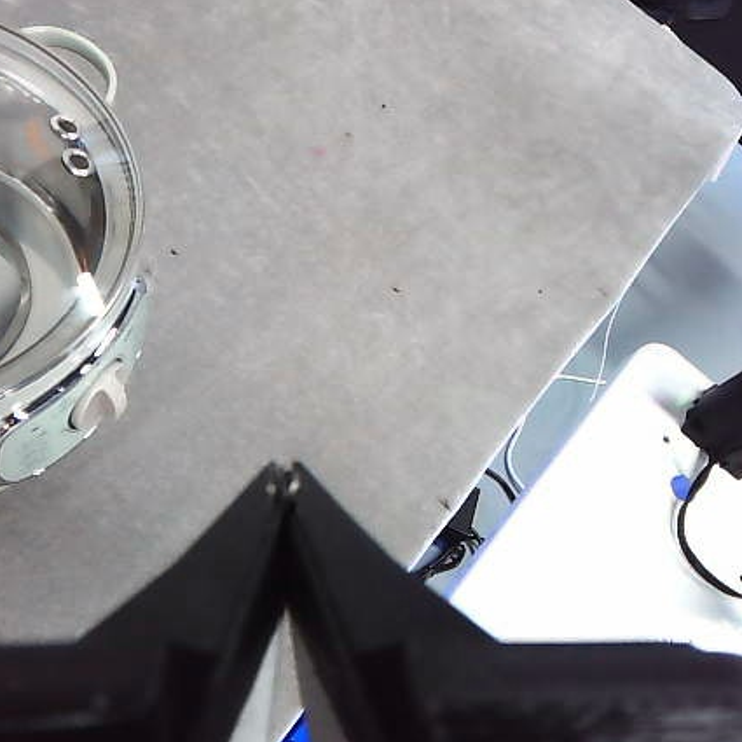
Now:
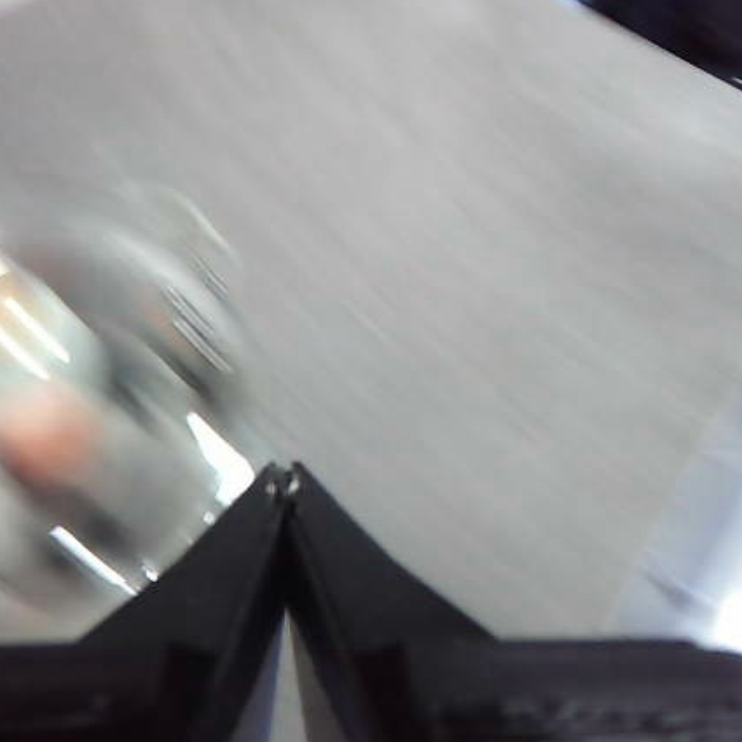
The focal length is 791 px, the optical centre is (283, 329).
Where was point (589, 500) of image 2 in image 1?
[457, 390]
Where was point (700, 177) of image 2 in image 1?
[605, 97]
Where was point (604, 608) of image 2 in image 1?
[457, 489]
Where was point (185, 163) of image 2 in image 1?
[89, 2]
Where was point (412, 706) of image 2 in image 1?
on the gripper
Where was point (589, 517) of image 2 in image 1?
[455, 406]
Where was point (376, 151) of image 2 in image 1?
[295, 22]
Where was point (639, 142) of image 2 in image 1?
[554, 54]
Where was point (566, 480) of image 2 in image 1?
[439, 370]
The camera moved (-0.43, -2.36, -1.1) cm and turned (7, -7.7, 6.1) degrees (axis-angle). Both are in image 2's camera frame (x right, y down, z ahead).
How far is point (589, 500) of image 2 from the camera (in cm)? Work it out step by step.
Same point in image 1: (457, 390)
Lens distortion: small
Corrected for the turn = (457, 390) rotated by (-7, 7.7, -6.1) degrees = (588, 467)
Shift in y = 467 - 500 = -33 px
Pixels from centre = 467 - 329 = 138 px
Depth = (focal length * move down - pixels from centre * move ahead) / shift = (791 * (-2.36) - 138 * (-1.1)) / (-33) = (-1866.76 - (-151.8)) / (-33) = -1714.96 / (-33) = 52.0 cm
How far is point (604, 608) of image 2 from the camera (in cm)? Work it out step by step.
Same point in image 1: (457, 489)
Lens distortion: small
Corrected for the turn = (457, 489) rotated by (-7, 7.7, -6.1) degrees = (603, 575)
Shift in y = 575 - 608 = -33 px
Pixels from centre = 575 - 329 = 246 px
Depth = (focal length * move down - pixels from centre * move ahead) / shift = (791 * (-2.36) - 246 * (-1.1)) / (-33) = (-1866.76 - (-270.6)) / (-33) = -1596.16 / (-33) = 48.4 cm
